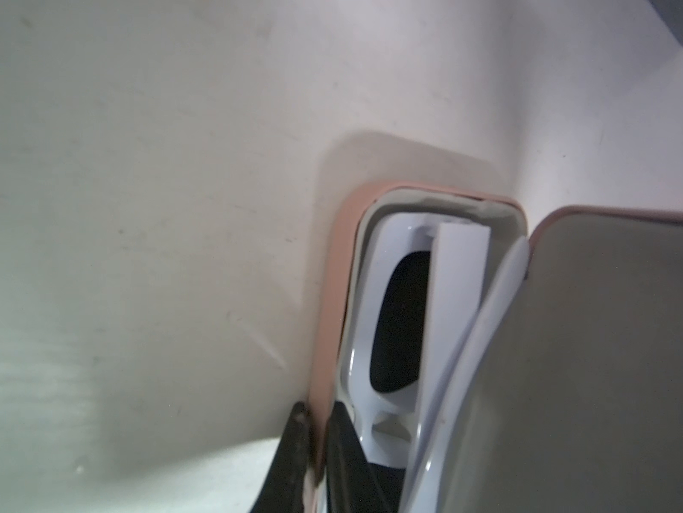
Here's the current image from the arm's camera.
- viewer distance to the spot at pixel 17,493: 0.063 meters
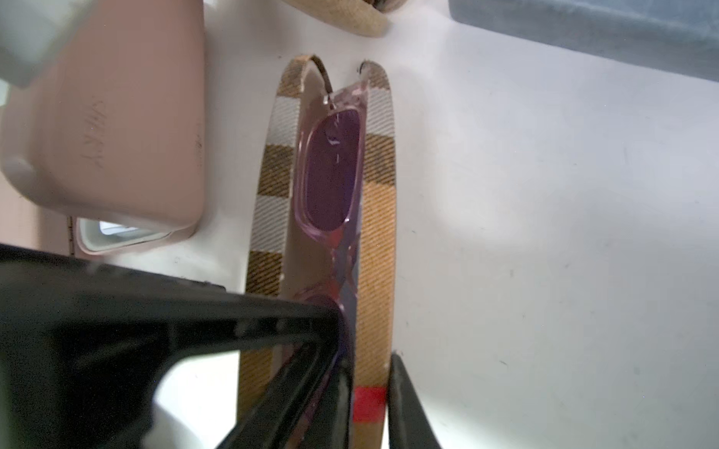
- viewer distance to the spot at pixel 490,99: 0.142 meters
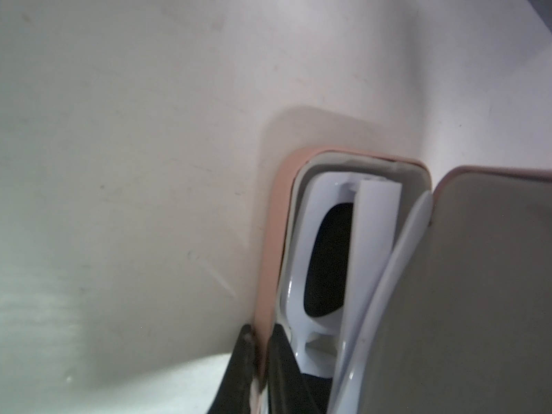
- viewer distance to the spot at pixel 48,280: 0.060 meters
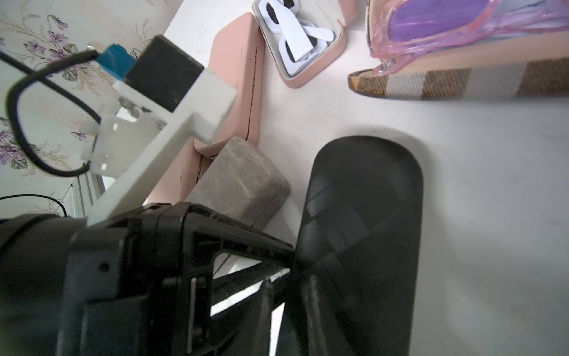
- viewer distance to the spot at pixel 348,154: 0.121 meters
